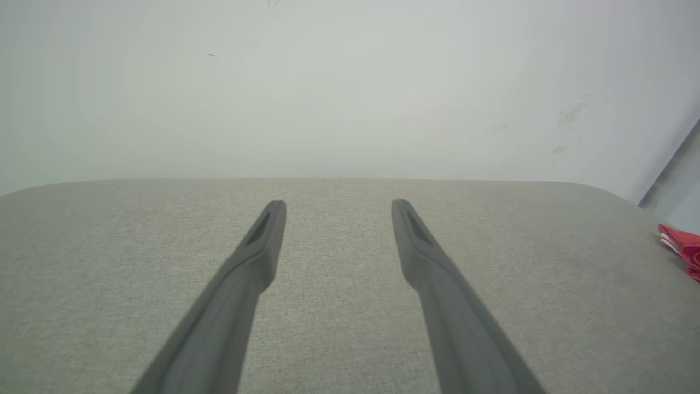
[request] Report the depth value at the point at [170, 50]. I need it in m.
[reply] ~0.445 meters.
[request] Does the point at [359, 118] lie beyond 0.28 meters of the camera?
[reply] Yes.
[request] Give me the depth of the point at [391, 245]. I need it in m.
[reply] ~0.295 meters.
